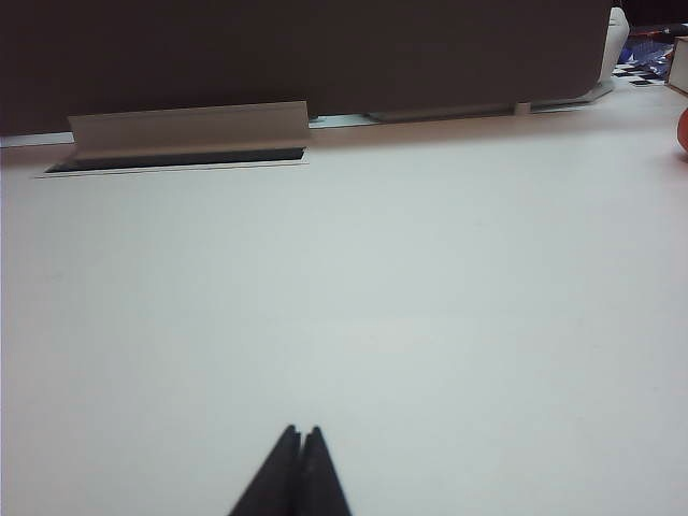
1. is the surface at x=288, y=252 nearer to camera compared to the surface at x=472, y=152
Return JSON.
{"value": true}
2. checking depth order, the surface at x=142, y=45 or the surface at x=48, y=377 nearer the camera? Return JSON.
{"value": "surface at x=48, y=377"}
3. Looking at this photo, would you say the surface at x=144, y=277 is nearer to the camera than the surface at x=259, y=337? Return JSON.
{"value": false}
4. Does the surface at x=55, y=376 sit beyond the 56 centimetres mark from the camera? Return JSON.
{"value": false}
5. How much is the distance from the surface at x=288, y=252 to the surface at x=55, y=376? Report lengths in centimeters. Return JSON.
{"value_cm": 20.6}
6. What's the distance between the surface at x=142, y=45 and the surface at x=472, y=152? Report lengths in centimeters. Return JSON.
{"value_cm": 50.5}
